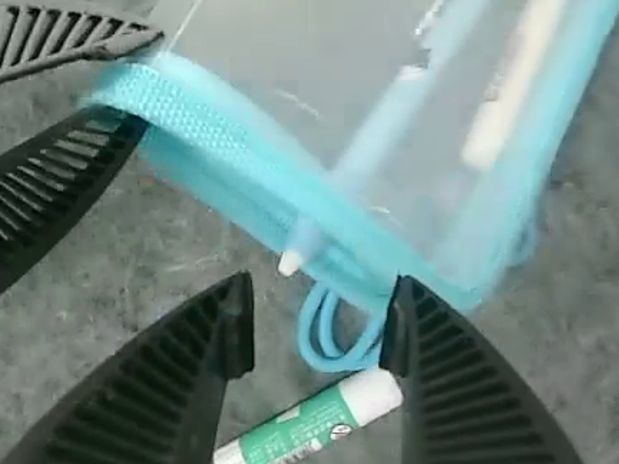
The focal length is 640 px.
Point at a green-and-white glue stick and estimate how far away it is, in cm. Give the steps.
Location: (301, 431)
Opposite edges: (294, 405), (318, 450)
Apparent span = √((318 − 294)² + (450 − 405)²) = 51 px
Actual span ≈ 2.0 cm
Distance = focal length × actual span ÷ apparent span = 640 × 2.0 ÷ 51 = 25.1 cm
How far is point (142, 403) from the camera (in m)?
0.094
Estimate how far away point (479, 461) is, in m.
0.083
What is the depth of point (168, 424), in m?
0.091
